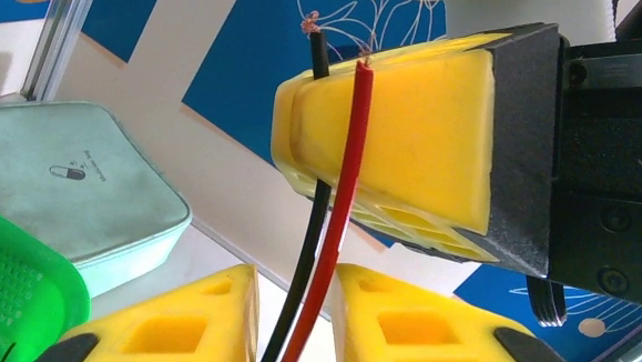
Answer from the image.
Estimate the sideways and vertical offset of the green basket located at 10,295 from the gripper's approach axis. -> Go 26 cm to the left and 25 cm down.
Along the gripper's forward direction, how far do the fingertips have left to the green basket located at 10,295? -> 22 cm along the approach axis.
